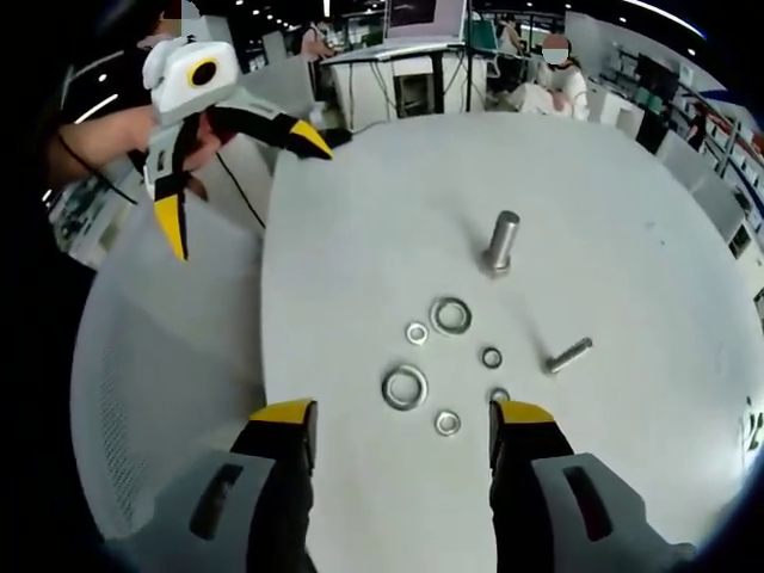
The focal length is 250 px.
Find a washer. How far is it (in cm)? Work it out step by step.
Position in the image: (404, 370)
Edge pixels: (383, 398), (425, 377)
Size in pixels = √((425 - 383)² + (398 - 377)²) = 47 px
True size ≈ 3.6 cm
Distance from the camera = focal length · true size / size in pixels = 250 · 3.6 / 47 = 19.1 cm
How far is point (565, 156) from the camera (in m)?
0.346
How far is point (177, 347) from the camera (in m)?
0.161
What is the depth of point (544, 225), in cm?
25.6
